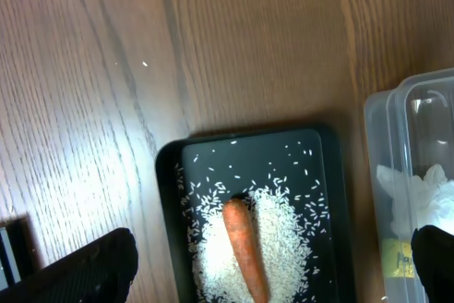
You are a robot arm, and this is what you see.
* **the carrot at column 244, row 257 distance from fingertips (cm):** 24.9
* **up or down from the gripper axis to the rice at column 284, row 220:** down
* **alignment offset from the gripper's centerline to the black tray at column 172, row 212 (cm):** left by 10.9, down by 14.4
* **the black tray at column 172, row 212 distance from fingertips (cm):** 25.9
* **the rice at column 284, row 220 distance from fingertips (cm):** 26.3
